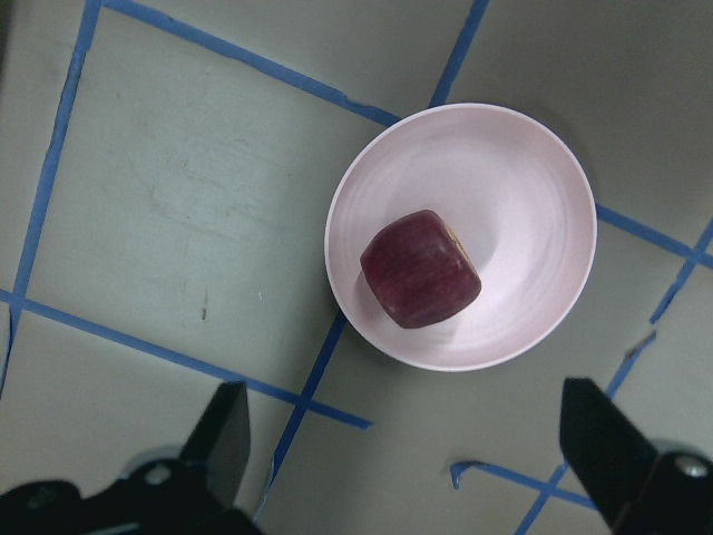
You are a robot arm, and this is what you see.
To center the plate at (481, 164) on the tool axis, the gripper moves 68 millimetres right and 65 millimetres up.
Moving straight along its axis, the tool tip reaches the level of the plate after 241 millimetres.
